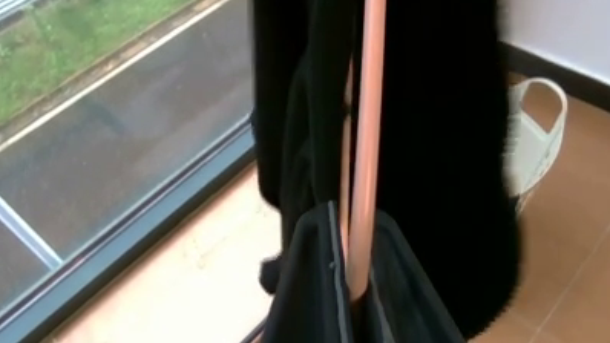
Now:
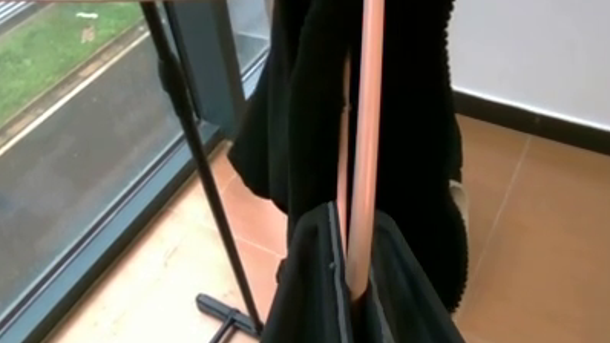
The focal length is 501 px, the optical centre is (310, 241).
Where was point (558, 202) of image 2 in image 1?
out of view
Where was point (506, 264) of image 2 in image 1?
[607, 272]
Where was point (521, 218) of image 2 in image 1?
out of view
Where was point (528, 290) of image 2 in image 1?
out of view
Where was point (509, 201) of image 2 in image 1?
out of view
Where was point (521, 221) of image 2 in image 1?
out of view
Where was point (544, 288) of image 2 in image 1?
out of view
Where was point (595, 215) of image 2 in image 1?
out of view
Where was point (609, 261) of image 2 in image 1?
out of view
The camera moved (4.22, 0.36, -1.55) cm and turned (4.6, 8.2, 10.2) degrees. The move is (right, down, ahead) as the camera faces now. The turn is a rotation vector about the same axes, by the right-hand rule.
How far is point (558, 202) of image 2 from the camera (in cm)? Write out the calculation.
Match in image 1: out of view, so can't triangulate
Depth: about 144.0 cm
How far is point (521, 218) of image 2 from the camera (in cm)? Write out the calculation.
Match in image 1: out of view, so can't triangulate
Depth: about 141.7 cm
